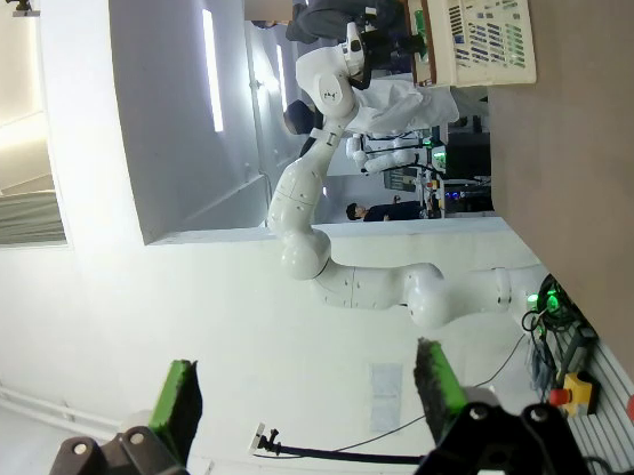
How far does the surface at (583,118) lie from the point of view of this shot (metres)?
~0.492 metres.
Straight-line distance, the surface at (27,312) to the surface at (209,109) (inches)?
~87.5 inches.
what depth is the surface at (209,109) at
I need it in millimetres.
~3178 millimetres.
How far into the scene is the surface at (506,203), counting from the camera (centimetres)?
~96.1 centimetres.
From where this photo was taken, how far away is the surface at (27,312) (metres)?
~2.645 metres.
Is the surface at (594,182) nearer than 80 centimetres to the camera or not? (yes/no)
Yes.
